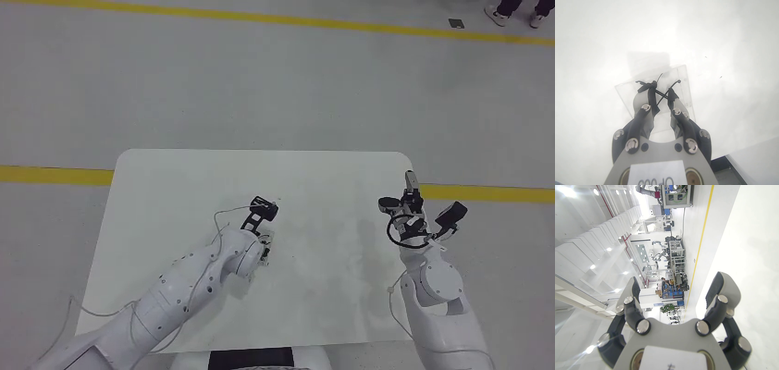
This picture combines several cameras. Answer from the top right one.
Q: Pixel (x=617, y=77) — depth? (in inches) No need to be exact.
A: 5 inches
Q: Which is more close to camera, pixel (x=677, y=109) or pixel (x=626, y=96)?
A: pixel (x=677, y=109)
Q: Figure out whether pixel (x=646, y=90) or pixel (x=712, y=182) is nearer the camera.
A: pixel (x=712, y=182)
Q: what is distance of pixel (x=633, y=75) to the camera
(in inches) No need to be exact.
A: 5 inches
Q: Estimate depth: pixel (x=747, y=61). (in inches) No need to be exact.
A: 5 inches
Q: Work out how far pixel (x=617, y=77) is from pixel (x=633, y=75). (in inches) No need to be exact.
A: 1 inch
